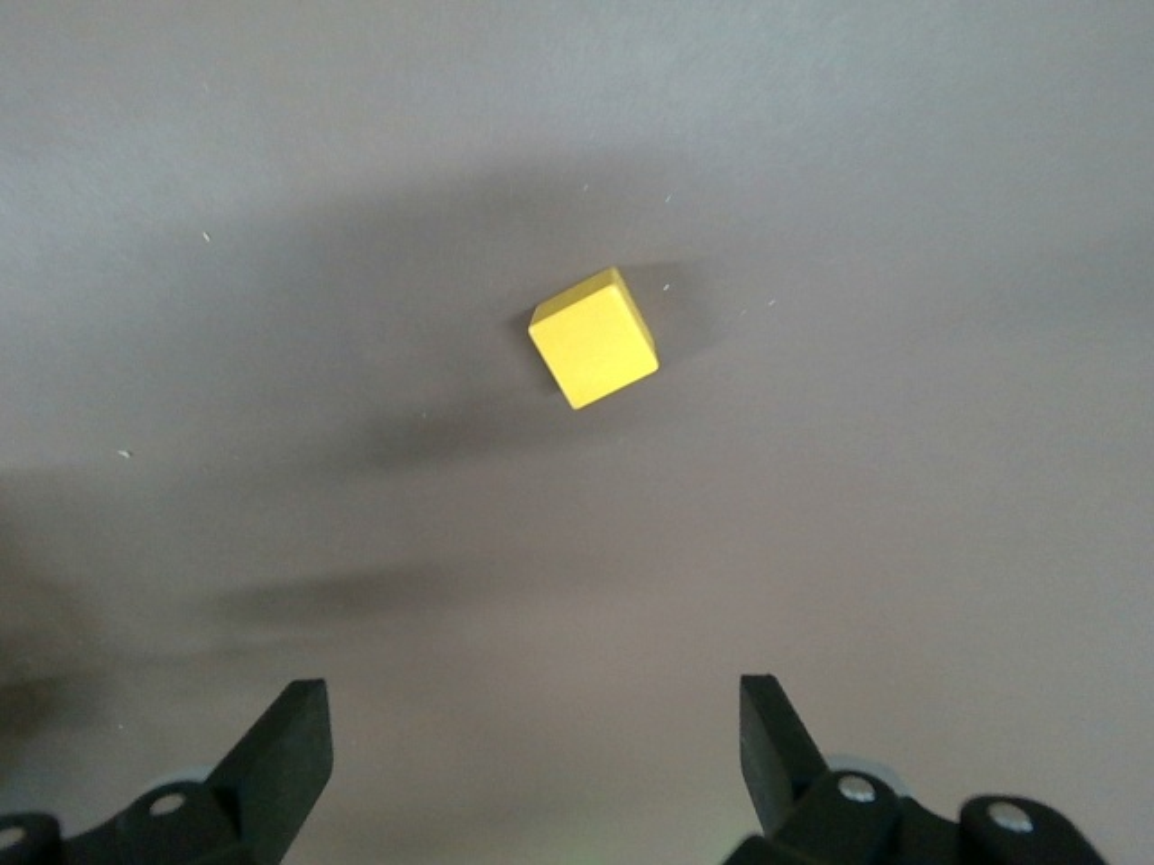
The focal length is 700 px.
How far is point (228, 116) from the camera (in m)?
0.36
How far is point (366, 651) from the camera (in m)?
0.49
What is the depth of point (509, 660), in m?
0.49
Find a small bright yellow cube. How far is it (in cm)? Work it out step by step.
Pixel: (590, 334)
Edges: (568, 290), (618, 390)
Size in the image = sqrt((618 - 568)^2 + (390 - 290)^2) = 112 px
Real size ≈ 5.7 cm
Distance = focal length * real size / size in the image = 700 * 5.7 / 112 = 35.6 cm
